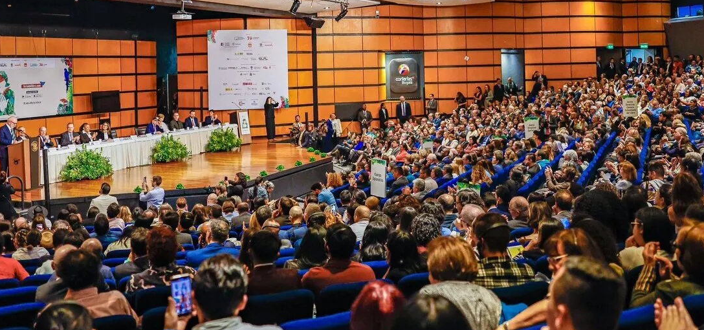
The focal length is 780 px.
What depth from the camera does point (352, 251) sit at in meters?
3.85

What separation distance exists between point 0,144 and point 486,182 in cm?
808

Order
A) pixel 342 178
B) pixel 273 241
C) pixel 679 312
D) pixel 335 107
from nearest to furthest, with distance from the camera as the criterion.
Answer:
1. pixel 679 312
2. pixel 273 241
3. pixel 342 178
4. pixel 335 107

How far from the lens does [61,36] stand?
657 inches

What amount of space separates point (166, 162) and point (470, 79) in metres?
10.3

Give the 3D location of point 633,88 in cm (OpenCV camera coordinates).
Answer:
(619, -167, 1694)

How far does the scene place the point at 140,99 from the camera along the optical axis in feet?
63.0

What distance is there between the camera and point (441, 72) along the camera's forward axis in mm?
22264

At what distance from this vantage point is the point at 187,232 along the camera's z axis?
6.96m

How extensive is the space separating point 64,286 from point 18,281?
0.95m

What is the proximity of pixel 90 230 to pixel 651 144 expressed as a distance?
730 cm

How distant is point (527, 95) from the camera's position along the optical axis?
72.1 ft

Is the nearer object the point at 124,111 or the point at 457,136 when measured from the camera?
the point at 457,136

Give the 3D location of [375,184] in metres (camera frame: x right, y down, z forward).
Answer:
(0.28, 0.23, 9.23)

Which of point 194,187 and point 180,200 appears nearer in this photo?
point 180,200

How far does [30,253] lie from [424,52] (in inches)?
685

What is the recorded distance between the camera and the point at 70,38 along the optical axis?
16896 mm

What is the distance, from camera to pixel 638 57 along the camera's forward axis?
23.2 metres

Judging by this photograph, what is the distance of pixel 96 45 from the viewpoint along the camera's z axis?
57.9 feet

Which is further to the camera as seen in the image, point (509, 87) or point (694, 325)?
point (509, 87)

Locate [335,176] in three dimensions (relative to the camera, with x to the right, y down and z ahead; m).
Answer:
(-0.23, 0.16, 11.03)

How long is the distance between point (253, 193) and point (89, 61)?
8145mm

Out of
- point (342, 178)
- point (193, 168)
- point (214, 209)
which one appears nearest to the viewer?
point (214, 209)
